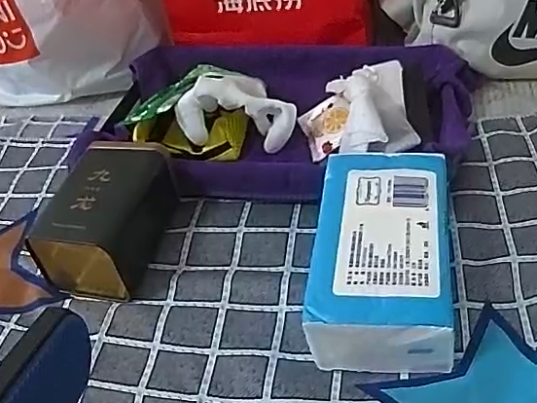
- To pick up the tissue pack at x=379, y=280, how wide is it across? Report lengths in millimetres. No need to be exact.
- 88 mm
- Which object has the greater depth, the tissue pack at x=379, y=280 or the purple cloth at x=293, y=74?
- the purple cloth
